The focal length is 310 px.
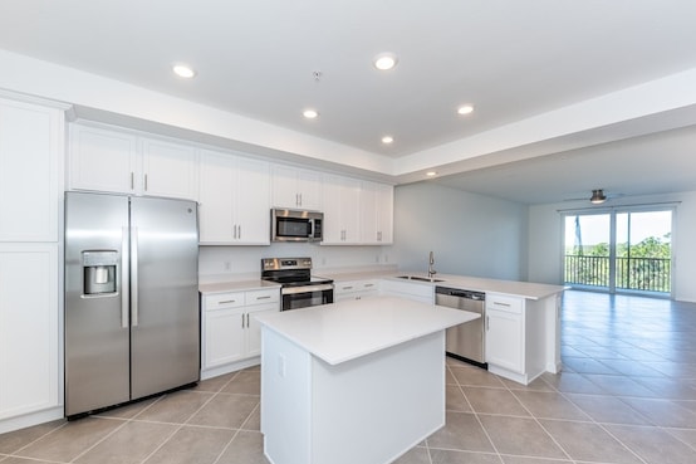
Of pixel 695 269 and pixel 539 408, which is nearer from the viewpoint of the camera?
pixel 539 408

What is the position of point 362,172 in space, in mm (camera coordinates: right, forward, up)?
(195, 4446, 840)

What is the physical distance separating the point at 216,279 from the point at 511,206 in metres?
8.12

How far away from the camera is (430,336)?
222 centimetres

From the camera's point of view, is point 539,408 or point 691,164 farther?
point 691,164

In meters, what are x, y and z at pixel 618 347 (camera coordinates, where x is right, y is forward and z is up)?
(3.47, 4.03, -1.49)

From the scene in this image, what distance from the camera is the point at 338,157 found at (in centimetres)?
395

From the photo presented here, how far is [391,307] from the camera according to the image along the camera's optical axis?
2428 mm

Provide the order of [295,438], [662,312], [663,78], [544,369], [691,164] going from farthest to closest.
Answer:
[662,312] > [691,164] > [544,369] > [663,78] > [295,438]

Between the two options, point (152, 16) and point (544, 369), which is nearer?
point (152, 16)

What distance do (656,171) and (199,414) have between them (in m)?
7.12

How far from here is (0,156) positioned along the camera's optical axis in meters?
2.09

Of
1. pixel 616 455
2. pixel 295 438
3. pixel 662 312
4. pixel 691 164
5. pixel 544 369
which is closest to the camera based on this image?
pixel 295 438

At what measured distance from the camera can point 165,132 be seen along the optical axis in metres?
2.88

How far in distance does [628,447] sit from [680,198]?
7.91 meters

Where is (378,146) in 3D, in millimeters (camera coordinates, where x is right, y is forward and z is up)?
(389, 4050, 1106)

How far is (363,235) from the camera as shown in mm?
4746

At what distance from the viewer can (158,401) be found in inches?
102

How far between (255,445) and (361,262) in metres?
3.24

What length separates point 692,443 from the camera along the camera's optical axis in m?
2.14

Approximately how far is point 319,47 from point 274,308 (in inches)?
101

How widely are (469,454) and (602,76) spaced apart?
9.32 feet

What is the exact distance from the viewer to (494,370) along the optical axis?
10.8 feet
